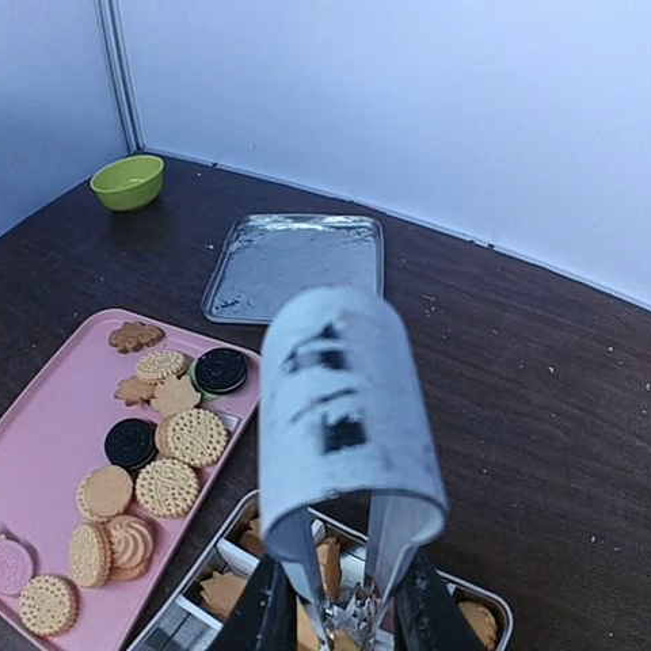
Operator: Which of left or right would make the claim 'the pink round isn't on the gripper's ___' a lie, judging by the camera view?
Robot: left
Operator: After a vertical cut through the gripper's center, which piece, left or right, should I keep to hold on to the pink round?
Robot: left
